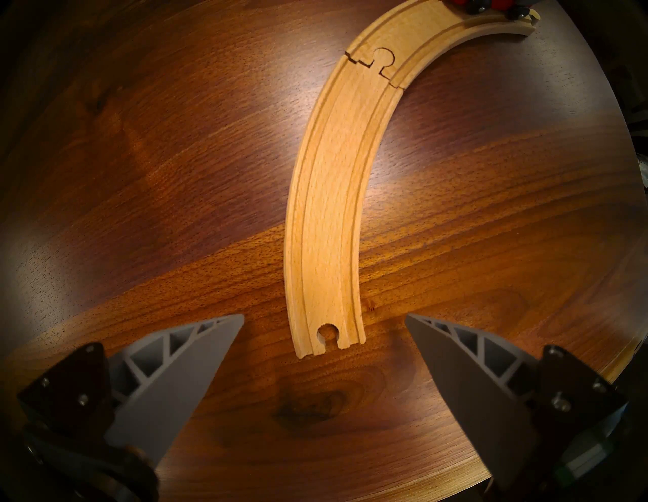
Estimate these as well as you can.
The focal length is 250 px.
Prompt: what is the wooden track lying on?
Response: it's lying on a dark wooden table.

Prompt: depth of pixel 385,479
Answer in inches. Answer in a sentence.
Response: Pixel 385,479 sits about 6.2 inches away.

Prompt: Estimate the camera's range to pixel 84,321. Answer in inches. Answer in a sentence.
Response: The depth is 5.6 inches.

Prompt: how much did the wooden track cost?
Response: i can't tell what it cost from a photo.

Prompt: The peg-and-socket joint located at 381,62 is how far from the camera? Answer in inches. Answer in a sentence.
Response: The depth is 4.9 inches.

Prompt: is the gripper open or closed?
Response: it's open

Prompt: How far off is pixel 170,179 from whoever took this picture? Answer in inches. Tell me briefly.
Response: 5.4 inches or so.

